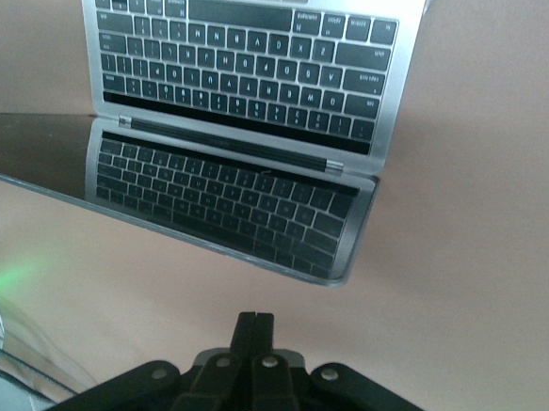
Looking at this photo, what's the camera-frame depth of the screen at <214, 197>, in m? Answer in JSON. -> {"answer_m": 0.245}
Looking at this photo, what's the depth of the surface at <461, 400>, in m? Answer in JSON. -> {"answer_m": 0.378}
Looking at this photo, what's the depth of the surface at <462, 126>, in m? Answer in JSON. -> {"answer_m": 0.277}
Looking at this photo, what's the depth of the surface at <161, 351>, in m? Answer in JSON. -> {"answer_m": 0.520}
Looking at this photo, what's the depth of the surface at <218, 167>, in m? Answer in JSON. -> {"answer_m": 0.294}
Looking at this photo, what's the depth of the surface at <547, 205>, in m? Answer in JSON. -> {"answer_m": 0.278}
